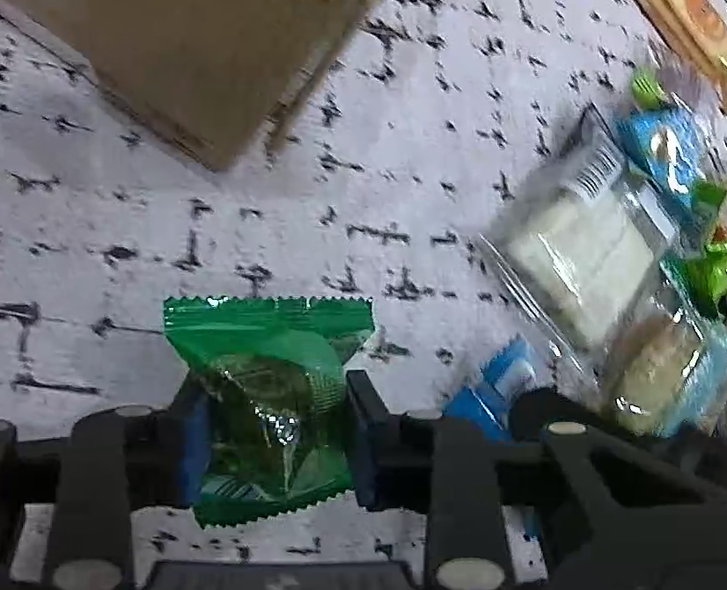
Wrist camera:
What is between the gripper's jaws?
A shiny green packet with zigzag edges is between the jaws.
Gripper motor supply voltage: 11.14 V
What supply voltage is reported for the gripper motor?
The gripper motor supply voltage is 11.14 V.
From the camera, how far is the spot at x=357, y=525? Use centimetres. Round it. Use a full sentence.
From the look of it, the spot at x=357, y=525 is 19 centimetres from the camera.
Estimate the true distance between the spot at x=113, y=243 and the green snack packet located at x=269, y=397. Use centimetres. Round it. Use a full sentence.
From the spot at x=113, y=243 to the green snack packet located at x=269, y=397 it is 8 centimetres.
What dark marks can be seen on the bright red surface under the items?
The surface is whitish, not red.
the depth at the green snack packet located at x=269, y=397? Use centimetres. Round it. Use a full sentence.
From the look of it, the green snack packet located at x=269, y=397 is 13 centimetres from the camera.
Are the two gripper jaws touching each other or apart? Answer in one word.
Apart
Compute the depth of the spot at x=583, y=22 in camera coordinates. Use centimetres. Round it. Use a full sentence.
The spot at x=583, y=22 has a depth from the camera of 27 centimetres.
